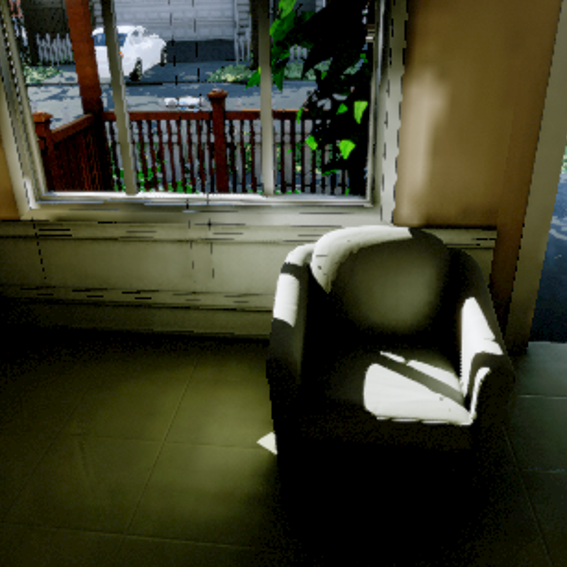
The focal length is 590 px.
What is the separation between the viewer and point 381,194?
9.59 ft

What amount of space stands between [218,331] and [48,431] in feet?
3.50

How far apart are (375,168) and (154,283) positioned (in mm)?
1355

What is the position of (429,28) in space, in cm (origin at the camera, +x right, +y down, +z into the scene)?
(63, -111, 258)

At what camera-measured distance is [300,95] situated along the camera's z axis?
14.8 meters

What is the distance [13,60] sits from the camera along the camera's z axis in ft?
9.29

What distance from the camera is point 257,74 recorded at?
13.1 ft

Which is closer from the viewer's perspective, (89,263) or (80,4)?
(89,263)

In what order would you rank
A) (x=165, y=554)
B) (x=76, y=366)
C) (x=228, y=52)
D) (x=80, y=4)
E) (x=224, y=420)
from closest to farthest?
1. (x=165, y=554)
2. (x=224, y=420)
3. (x=76, y=366)
4. (x=80, y=4)
5. (x=228, y=52)

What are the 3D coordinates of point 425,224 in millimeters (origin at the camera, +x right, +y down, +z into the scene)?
(701, -299, 2979)

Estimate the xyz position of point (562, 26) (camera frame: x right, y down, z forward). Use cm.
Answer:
(116, -108, 252)

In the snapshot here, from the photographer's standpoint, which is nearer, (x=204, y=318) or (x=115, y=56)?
(x=115, y=56)

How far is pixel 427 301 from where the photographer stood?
2.42 metres

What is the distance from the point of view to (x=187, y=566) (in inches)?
81.1

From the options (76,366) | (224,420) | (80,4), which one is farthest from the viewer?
(80,4)

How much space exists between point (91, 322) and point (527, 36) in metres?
2.67

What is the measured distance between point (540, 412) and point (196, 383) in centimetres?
164

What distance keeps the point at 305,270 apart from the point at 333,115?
5.38 feet

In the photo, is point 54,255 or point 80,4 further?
point 80,4

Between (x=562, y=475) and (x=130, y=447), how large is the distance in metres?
1.80

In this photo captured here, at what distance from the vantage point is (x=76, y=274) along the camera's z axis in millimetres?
3300

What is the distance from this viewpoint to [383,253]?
2393 millimetres

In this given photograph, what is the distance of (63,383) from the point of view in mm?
3019
